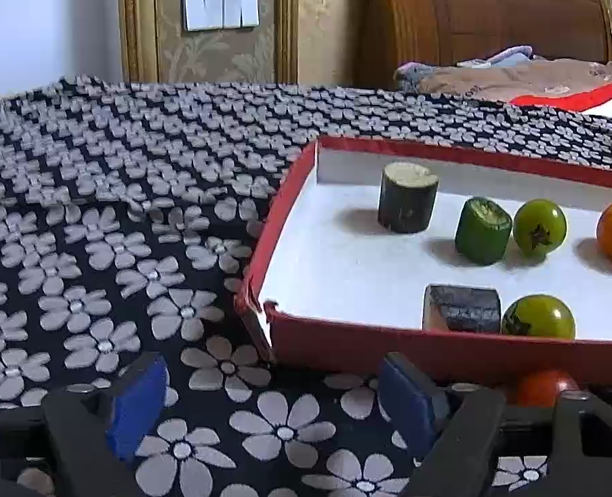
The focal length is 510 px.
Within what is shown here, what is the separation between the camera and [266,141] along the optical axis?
452 mm

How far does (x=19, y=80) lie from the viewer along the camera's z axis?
82.2 centimetres

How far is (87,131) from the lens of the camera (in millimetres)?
480

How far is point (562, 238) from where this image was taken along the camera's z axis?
275 mm

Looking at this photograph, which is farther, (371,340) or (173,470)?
(371,340)

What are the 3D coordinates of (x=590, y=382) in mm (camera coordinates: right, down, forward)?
(126, 59, 193)

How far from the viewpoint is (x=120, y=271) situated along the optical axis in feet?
0.861

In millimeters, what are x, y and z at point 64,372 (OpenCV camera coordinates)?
(-101, 53, 192)

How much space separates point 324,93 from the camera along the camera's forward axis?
0.623 m

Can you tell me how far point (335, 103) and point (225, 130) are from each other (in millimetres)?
160

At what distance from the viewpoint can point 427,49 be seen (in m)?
1.259

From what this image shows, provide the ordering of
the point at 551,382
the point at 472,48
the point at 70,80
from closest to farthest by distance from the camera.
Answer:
the point at 551,382 < the point at 70,80 < the point at 472,48

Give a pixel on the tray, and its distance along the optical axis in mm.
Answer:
(482, 355), 187 mm

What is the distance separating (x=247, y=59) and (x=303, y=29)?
195 millimetres

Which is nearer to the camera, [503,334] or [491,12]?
[503,334]

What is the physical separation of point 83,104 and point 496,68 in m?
1.162

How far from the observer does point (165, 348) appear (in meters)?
0.210

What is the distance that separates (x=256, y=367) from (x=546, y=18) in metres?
1.997
